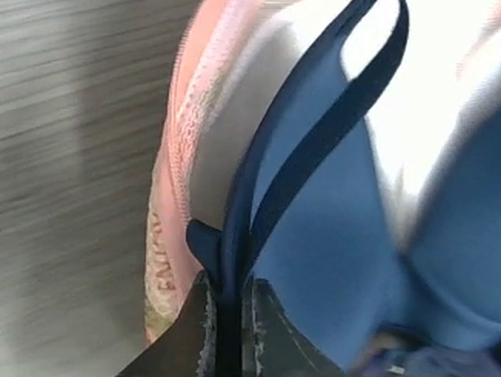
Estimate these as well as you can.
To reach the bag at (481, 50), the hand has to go right.
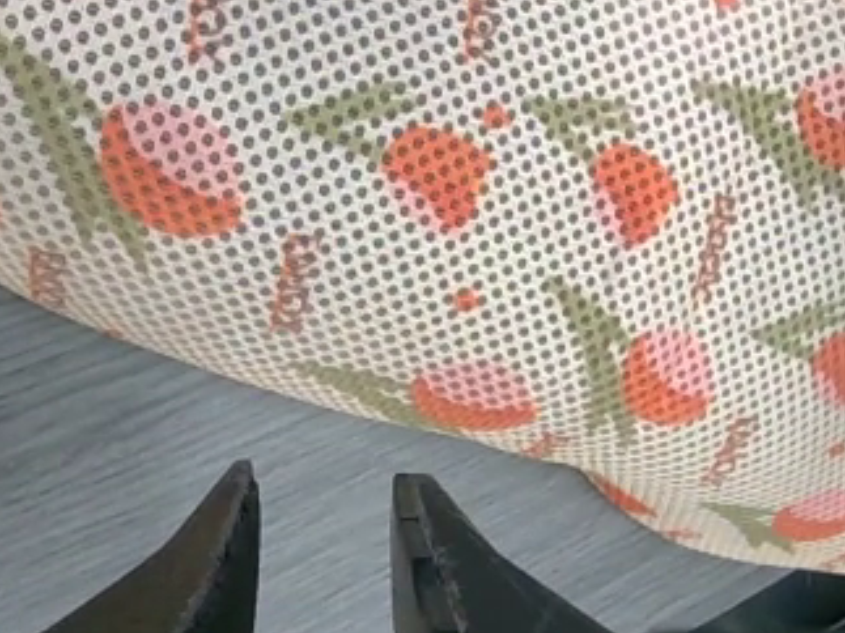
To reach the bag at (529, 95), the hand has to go right.
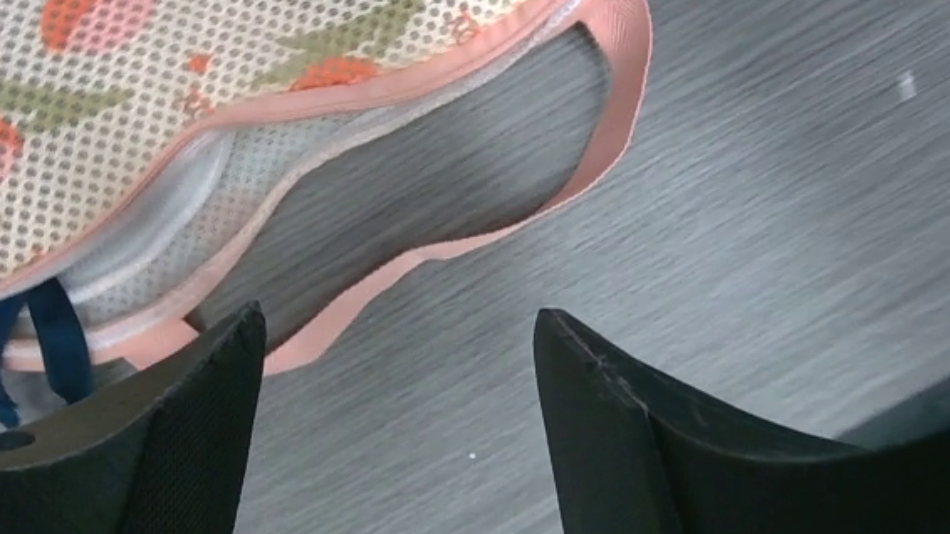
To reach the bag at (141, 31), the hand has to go left.
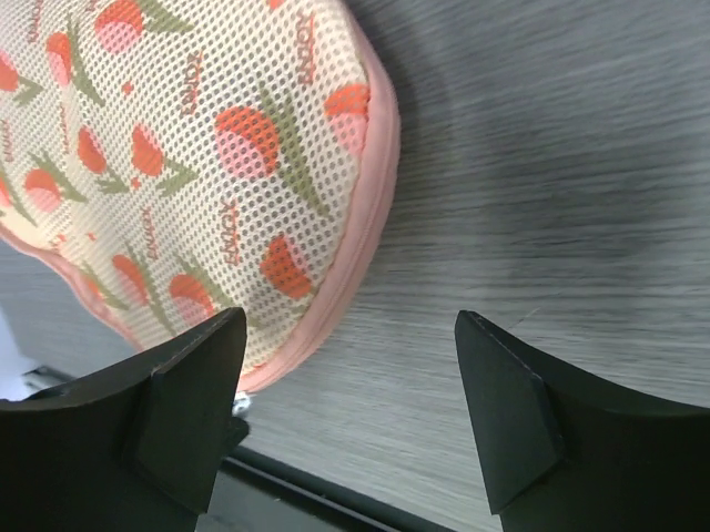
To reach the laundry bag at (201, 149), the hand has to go left.
